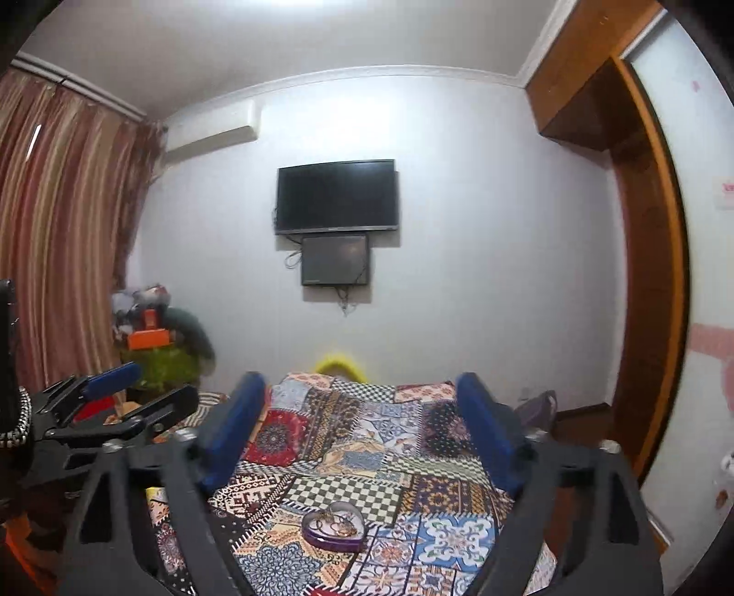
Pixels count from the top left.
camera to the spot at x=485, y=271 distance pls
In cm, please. Roughly 156.9 centimetres from the viewpoint.
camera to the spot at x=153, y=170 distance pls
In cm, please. Roughly 182.6 centimetres from the viewpoint.
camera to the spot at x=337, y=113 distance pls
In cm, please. Roughly 161.1 centimetres from the viewpoint.
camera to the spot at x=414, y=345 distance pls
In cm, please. Roughly 165.9 centimetres from the viewpoint.
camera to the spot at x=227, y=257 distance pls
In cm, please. Roughly 177.4 centimetres from the viewpoint.
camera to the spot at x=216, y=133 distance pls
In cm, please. Roughly 159.7 centimetres from the viewpoint.
